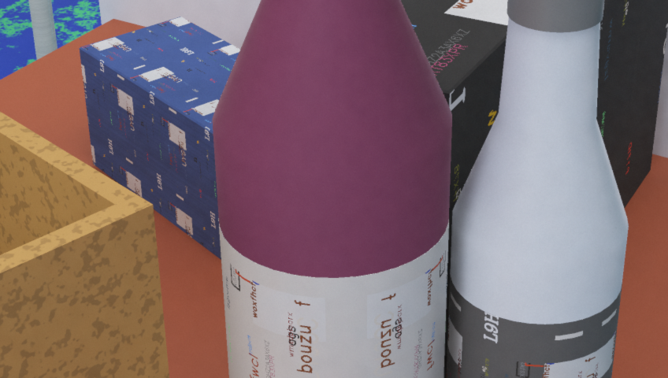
[request] More than 8.5 inches between the camera and the point at column 46, row 215? Answer in JSON.
[reply] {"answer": true}
[request] camera to the point at column 412, row 297 longer than camera to the point at column 458, row 30? Answer in JSON.
[reply] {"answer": false}
[request] Depth of the point at column 462, row 257 from the viewer? (Unit: inches) Answer in JSON.
[reply] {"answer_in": 18.0}
